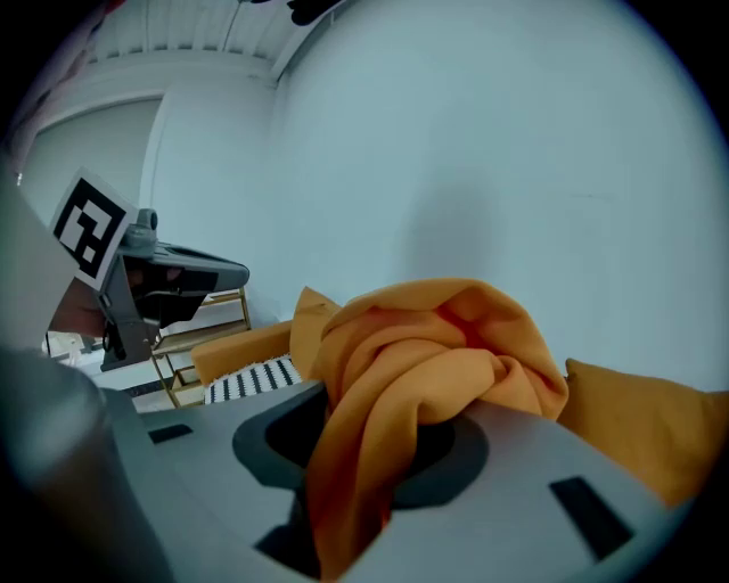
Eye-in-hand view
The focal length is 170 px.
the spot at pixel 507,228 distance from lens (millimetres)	292
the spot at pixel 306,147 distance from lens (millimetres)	767
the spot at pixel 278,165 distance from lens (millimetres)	975
